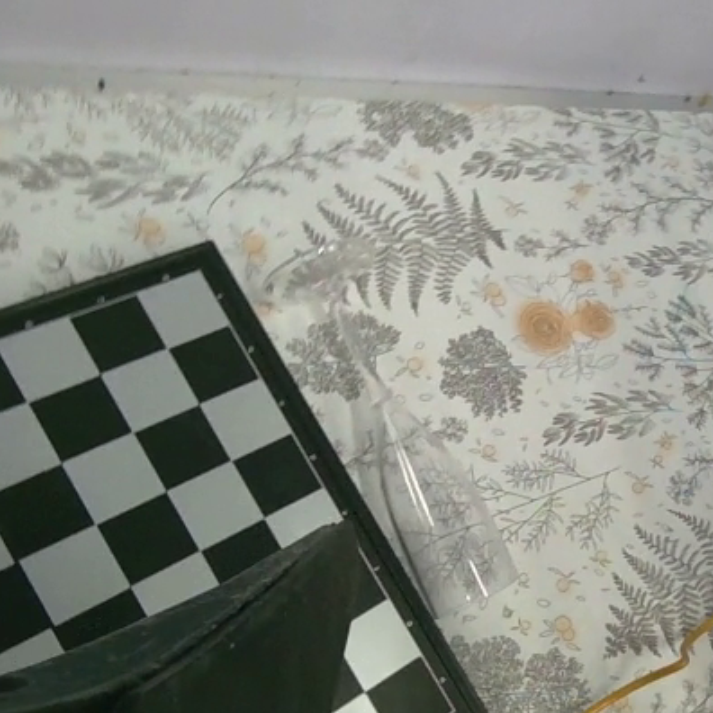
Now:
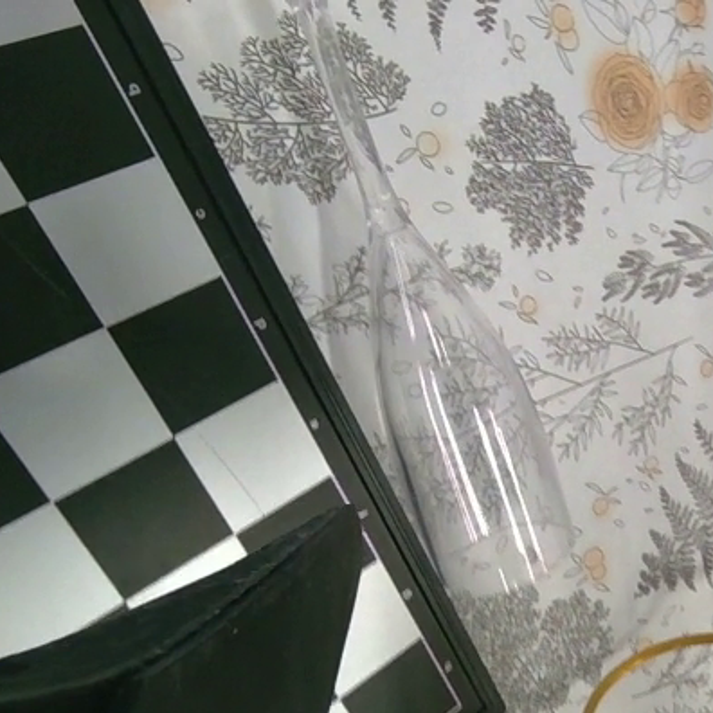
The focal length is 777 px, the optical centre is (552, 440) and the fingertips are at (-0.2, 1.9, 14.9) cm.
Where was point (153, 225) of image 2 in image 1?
[256, 410]
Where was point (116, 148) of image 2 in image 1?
[240, 376]
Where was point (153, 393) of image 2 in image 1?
[254, 494]
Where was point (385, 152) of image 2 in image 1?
[385, 371]
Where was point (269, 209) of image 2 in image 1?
[322, 406]
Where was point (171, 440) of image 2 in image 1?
[262, 520]
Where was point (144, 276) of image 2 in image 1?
[252, 434]
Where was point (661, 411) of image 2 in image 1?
[603, 518]
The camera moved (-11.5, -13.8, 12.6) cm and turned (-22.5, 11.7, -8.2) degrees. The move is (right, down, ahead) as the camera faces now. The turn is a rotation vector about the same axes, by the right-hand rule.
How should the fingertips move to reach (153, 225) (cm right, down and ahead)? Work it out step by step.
Match in image 1: (256, 410)
Lens distortion: small
Without the rotation = (256, 410) rotated by (22.5, -11.7, 8.2) degrees = (38, -10)
Parallax in y = -10 - 225 = -235 px
Pixels from centre = -10 - 440 = -450 px
Depth = (focal length * move down - pixels from centre * move ahead) / parallax = (777 * (-13.8) - (-450) * 12.6) / (-235) = (-10722.6 - (-5670)) / (-235) = -5052.6 / (-235) = 21.5 cm
Right of the camera = (x - centre x) * depth / focal length = (153 - 552) * 21.5 / 777 = -11.0 cm
Down from the camera = (y - centre y) * depth / focal length = (225 - 440) * 21.5 / 777 = -5.9 cm
From the fingertips = (right, down, depth) - fingertips = (-11.0, -5.9, 21.5) - (-0.2, 1.9, 14.9) = (-10.8, -7.8, 6.6) cm
Between the fingers? no
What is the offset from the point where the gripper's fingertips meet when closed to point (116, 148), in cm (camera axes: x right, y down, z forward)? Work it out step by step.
Match in image 1: (240, 376)
Lens distortion: small
Without the rotation = (240, 376) rotated by (22.5, -11.7, 8.2) degrees = (13, -64)
Parallax in y = -64 - 148 = -212 px
Pixels from centre = -64 - 440 = -504 px
Depth = (focal length * move down - pixels from centre * move ahead) / parallax = (777 * (-13.8) - (-504) * 12.6) / (-212) = (-10722.6 - (-6350.4)) / (-212) = -4372.2 / (-212) = 20.6 cm
Right of the camera: about -11.8 cm
Down from the camera: about -7.8 cm
From the fingertips = (right, down, depth) - fingertips = (-11.8, -7.8, 20.6) - (-0.2, 1.9, 14.9) = (-11.6, -9.7, 5.7) cm
Between the fingers? no
